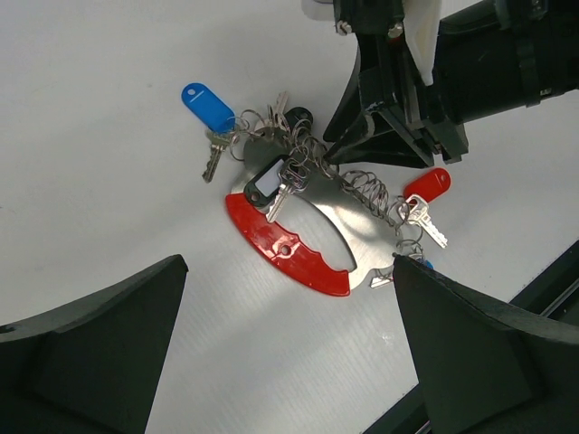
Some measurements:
Operator: If I drag the red key near (432, 184) straight toward the blue tag near (202, 101), which way does it move in the image, right or left?
Robot: left
Operator: A box must be placed so both the red key near (432, 184) and the blue tag near (202, 101) are to its right in the image. Which one should it sit just beside, the red key near (432, 184) or the blue tag near (202, 101)?
Robot: the blue tag
